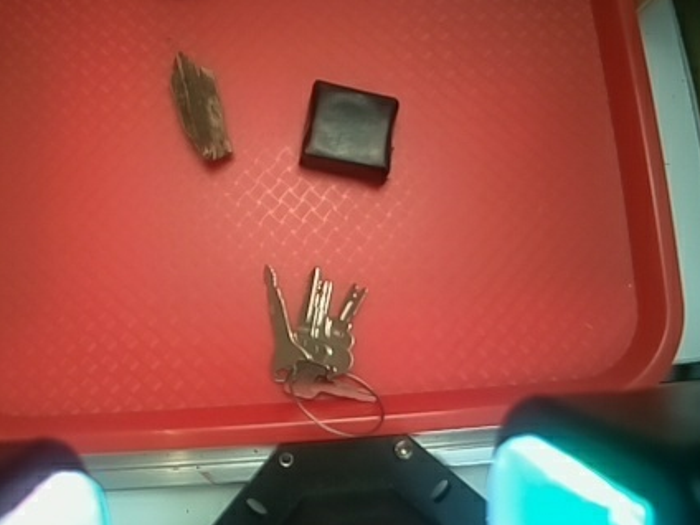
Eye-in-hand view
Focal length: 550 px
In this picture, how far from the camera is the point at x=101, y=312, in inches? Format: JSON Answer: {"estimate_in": 11.0}
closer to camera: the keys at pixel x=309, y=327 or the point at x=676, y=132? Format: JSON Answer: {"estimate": "keys at pixel x=309, y=327"}
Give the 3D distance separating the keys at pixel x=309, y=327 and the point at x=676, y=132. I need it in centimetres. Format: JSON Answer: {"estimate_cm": 24.6}
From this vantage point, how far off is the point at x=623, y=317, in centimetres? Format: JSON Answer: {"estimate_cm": 31.0}
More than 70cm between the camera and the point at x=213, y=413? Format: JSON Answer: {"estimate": false}
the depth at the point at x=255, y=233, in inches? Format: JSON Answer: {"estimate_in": 11.6}
